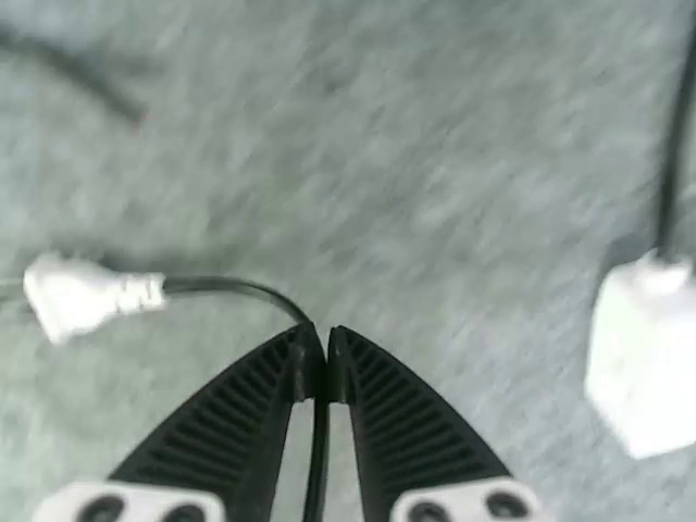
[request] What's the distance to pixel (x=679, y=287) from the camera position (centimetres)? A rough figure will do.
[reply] Approx. 13 centimetres.
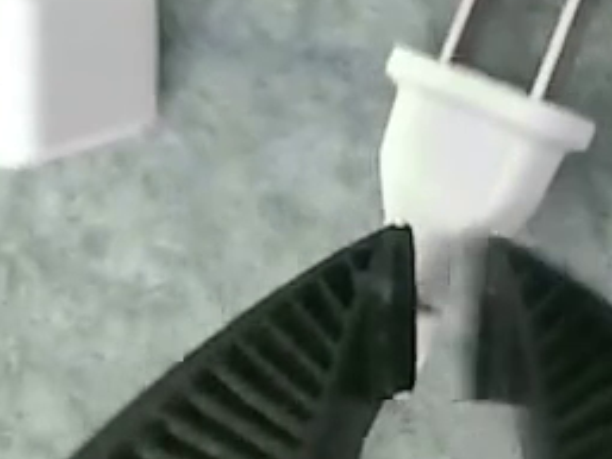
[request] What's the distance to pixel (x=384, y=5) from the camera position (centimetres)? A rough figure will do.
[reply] Approx. 13 centimetres.
